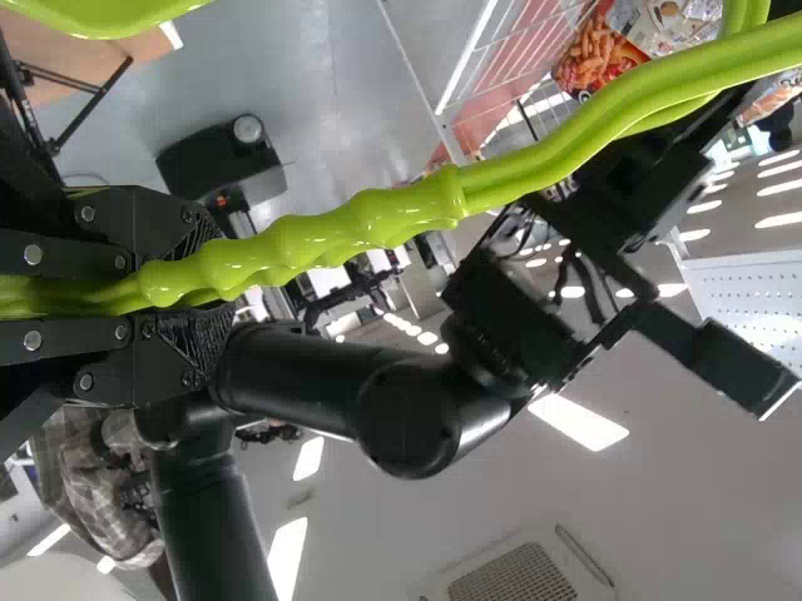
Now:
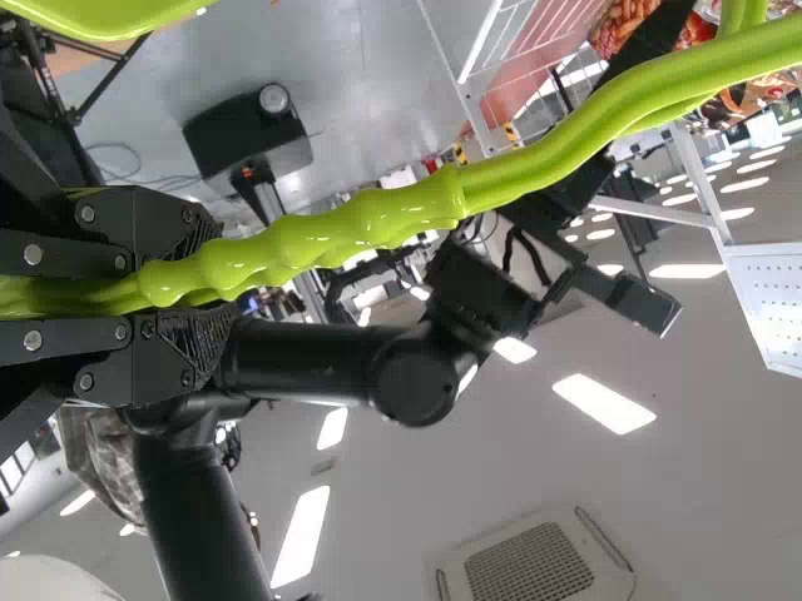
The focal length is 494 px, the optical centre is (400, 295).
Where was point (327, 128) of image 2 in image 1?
[300, 157]
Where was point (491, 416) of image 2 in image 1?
hidden
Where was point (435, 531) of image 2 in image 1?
[417, 558]
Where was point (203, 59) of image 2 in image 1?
[178, 91]
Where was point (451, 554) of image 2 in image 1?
[434, 579]
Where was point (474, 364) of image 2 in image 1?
moved
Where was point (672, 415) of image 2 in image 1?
[644, 432]
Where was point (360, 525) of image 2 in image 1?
[340, 556]
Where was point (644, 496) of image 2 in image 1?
[622, 511]
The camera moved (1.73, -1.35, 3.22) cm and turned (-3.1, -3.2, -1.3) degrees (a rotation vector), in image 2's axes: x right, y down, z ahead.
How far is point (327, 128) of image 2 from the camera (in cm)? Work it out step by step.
Same point in image 1: (300, 157)
Lens distortion: small
With the camera's turn undone = (300, 157) rotated by (3.1, 3.2, 1.3) degrees = (330, 127)
Parallax in x = 330 - 327 = 3 px, too small to triangulate
Depth ≈ 332.7 cm
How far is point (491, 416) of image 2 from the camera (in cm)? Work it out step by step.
Same point in image 1: hidden, so can't triangulate
Depth ≈ 369.4 cm
